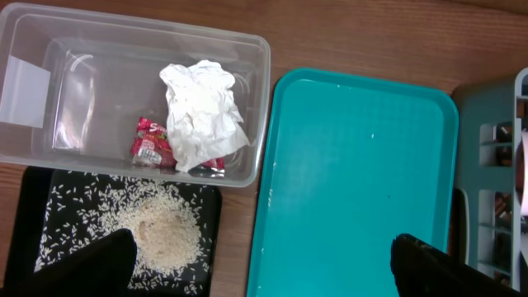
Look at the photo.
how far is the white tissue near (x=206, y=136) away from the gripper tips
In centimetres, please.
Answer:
roughly 29.6 cm
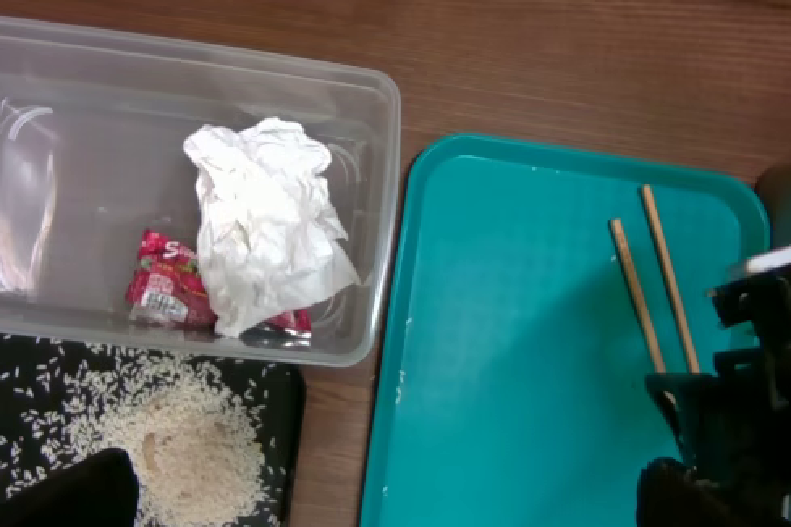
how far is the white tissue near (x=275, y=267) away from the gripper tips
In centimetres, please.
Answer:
roughly 29.6 cm
